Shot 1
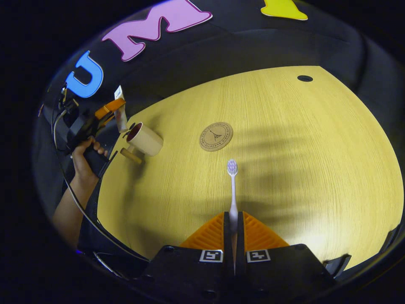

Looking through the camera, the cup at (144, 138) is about 37 centimetres away.
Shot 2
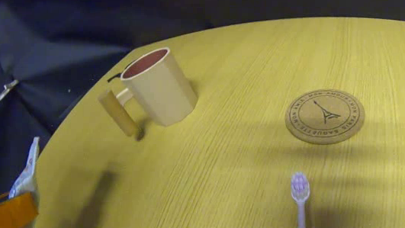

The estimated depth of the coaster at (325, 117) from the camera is 25 centimetres.
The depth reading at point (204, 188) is 24 centimetres.
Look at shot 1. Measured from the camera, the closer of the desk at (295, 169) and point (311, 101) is the desk at (295, 169).
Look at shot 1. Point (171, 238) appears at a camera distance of 24 centimetres.
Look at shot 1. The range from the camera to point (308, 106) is 25 centimetres.
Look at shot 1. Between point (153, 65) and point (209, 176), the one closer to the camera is point (209, 176).
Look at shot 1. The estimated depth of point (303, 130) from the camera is 23 centimetres.
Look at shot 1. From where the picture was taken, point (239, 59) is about 38 centimetres away.
